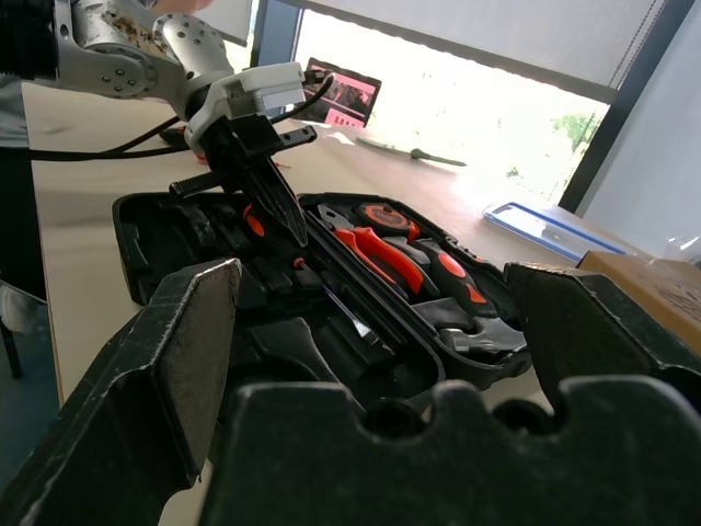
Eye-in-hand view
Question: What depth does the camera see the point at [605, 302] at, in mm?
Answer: It's 70 millimeters away.

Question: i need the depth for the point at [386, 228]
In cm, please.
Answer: It's roughly 41.6 centimeters from the lens.

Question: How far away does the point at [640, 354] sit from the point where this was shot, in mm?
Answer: Close to 61 millimeters.

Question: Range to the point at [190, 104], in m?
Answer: 0.341 meters from the camera.

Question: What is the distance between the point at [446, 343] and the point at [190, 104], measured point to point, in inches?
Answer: Roughly 10.4 inches in a straight line.

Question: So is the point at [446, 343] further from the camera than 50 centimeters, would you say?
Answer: No.

